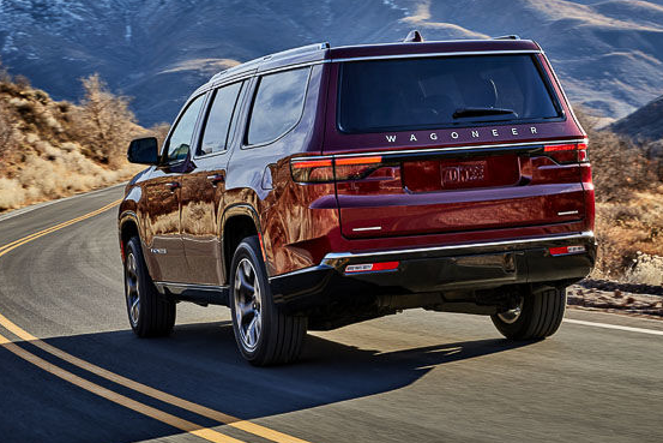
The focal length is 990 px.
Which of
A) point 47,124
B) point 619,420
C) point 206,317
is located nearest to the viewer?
point 619,420

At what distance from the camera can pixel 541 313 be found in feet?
24.4

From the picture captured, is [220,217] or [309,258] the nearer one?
[309,258]

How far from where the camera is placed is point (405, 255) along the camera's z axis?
616cm

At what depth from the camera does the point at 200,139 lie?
8441mm

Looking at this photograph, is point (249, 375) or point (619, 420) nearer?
point (619, 420)

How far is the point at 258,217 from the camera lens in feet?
22.4

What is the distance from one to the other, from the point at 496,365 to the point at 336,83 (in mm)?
2200

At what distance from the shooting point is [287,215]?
6.45 metres

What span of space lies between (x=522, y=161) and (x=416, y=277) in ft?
3.38

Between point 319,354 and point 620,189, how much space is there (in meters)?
31.3

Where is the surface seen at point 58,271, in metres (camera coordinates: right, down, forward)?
(-4.11, 0.75, 15.09)

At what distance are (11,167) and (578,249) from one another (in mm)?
43948

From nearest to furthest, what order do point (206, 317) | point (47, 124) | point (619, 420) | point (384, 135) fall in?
point (619, 420)
point (384, 135)
point (206, 317)
point (47, 124)

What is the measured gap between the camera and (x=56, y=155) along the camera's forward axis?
56635 millimetres

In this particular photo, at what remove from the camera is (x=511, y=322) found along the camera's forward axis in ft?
25.5

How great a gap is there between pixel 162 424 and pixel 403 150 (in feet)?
7.15

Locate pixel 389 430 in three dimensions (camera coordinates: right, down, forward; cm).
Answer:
(31, 110, 535)

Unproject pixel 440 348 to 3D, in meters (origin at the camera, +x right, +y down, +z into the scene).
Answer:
(0.83, 0.96, 7.62)

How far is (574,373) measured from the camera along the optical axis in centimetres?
641

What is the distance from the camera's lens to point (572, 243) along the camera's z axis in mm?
6441

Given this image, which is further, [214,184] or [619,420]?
[214,184]

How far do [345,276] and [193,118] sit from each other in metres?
3.27
